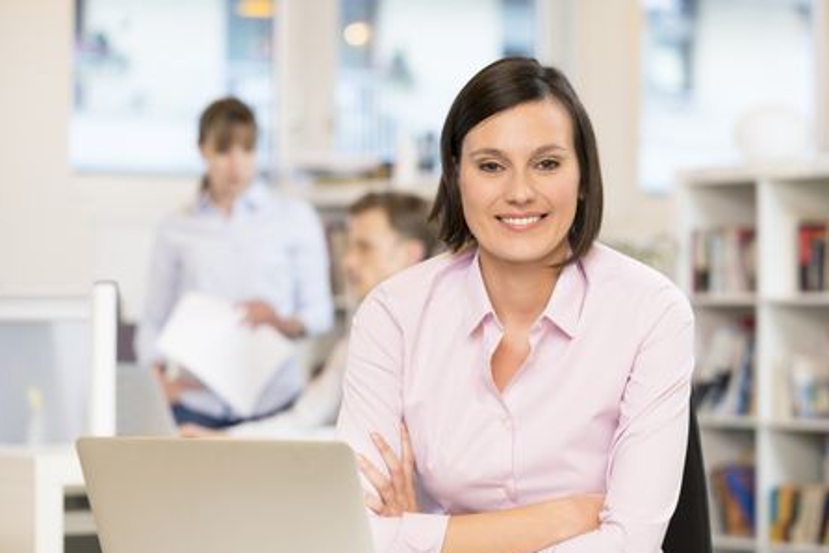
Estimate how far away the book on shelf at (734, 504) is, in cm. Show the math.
Edge pixels: (731, 462), (733, 535)
True span ≈ 25.8 cm
Span in pixels = √((733 - 731)² + (535 - 462)²) = 73 px
Focal length ≈ 1870 px
Distance from the camera = focal length · true span / span in pixels = 1870 · 25.8 / 73 = 660.9 cm
